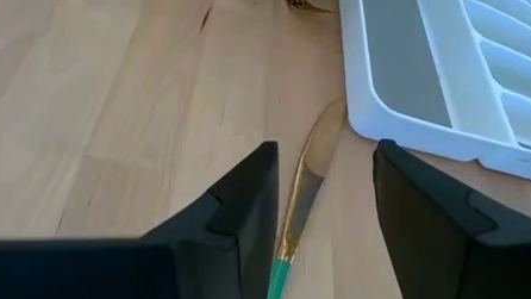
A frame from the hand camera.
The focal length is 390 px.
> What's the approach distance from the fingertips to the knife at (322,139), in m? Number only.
0.15
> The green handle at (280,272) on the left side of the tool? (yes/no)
yes
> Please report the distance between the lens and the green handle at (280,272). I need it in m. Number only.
0.21
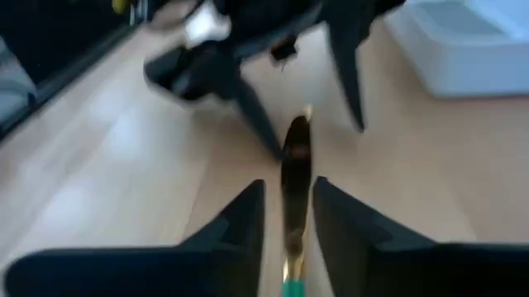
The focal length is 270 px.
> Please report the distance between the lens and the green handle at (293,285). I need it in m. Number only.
0.12
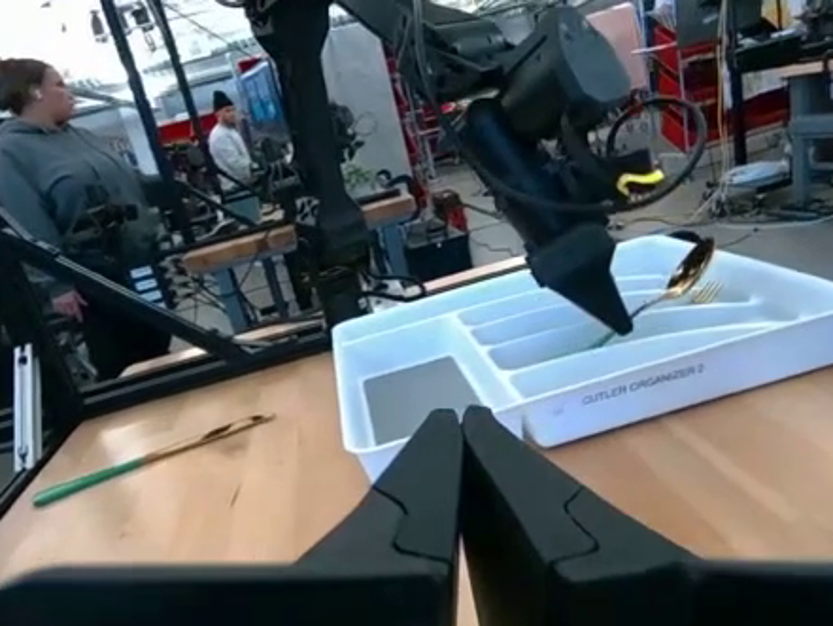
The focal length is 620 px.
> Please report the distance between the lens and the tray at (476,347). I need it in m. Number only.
0.52
